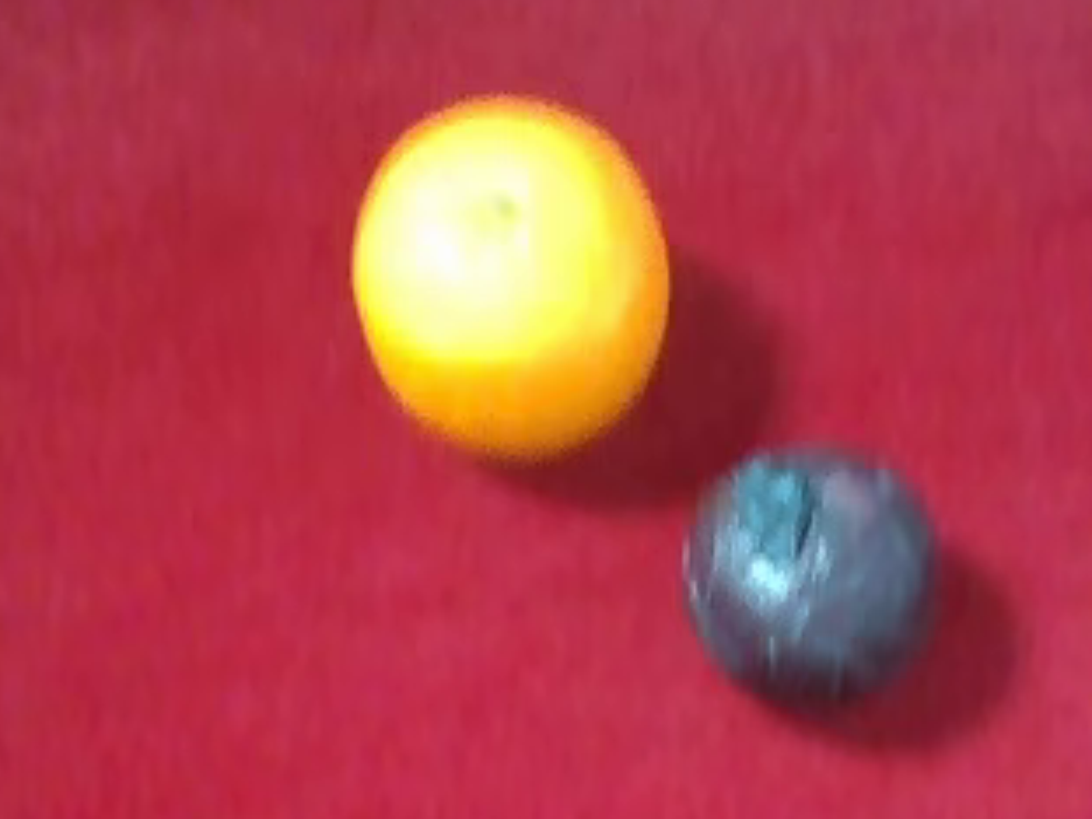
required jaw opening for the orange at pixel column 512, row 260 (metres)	0.072
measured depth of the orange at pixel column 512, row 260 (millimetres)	468
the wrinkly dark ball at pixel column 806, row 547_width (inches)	2.2
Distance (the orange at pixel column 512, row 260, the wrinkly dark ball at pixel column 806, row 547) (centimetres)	9.0
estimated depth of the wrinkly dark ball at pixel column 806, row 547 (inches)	18.2
